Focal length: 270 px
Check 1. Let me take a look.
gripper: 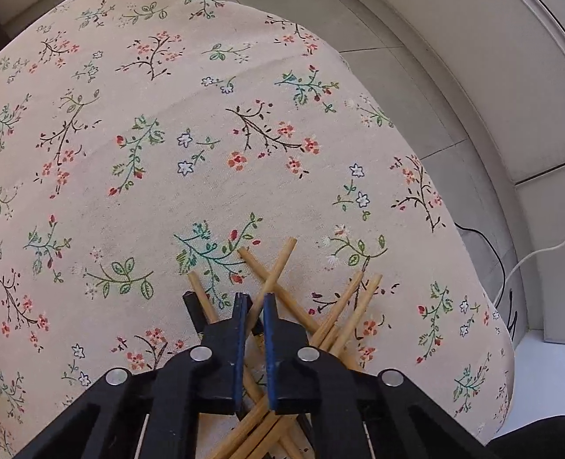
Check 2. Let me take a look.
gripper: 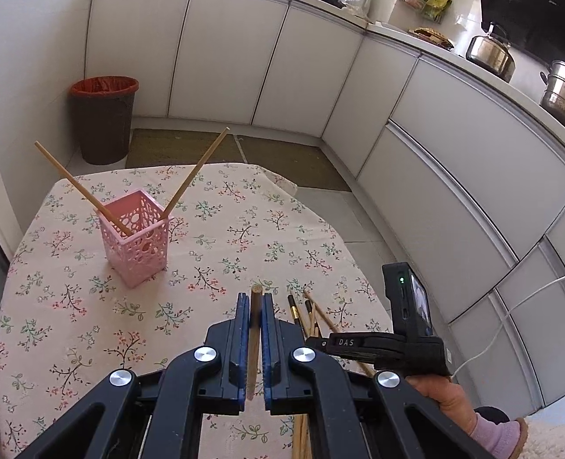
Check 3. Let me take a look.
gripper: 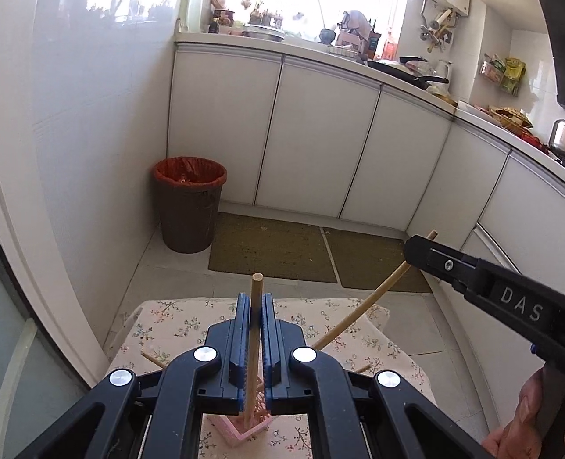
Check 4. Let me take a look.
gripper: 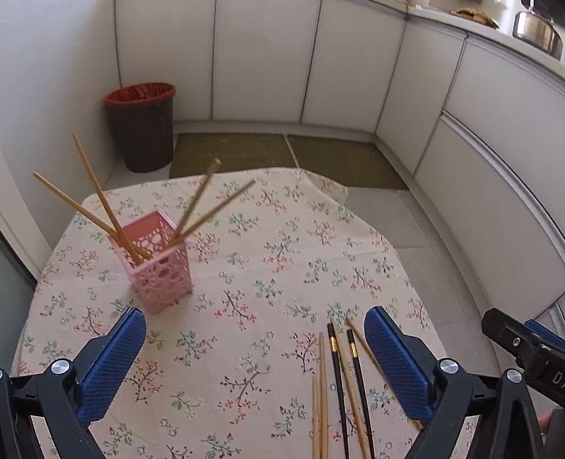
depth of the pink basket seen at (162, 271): 0.287 m
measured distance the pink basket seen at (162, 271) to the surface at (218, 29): 0.977 m
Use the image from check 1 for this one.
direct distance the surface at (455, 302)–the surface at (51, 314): 0.268 m
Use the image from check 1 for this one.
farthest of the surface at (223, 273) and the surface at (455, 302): the surface at (455, 302)
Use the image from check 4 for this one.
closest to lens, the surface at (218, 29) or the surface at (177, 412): the surface at (177, 412)
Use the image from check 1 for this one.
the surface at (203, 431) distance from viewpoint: 0.119 m
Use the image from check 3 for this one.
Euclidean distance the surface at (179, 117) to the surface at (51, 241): 0.864 m
